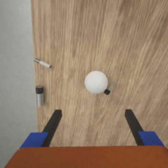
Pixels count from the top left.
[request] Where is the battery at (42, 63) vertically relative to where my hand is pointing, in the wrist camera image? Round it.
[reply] 6 cm up
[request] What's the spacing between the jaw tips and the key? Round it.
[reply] 17 cm
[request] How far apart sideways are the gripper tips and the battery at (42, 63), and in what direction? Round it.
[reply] 15 cm to the left
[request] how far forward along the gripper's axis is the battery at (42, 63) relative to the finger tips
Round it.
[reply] 14 cm
